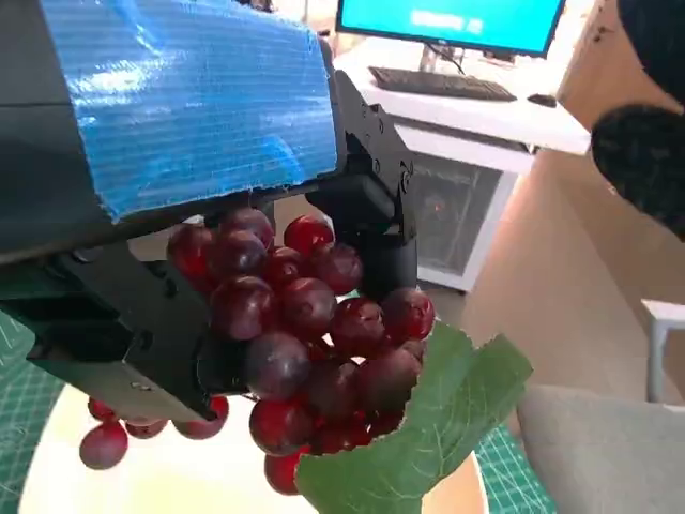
which one is more distant point column 475, row 271 or point column 518, row 90
point column 475, row 271

Find the depth of point column 510, row 222. Round it. Write numbers in words.
eight feet

distance camera point column 404, row 114
Round it. Write numbers in words.
four feet

Say the depth of point column 588, row 185. Round it. Write numbers in words.
ten feet

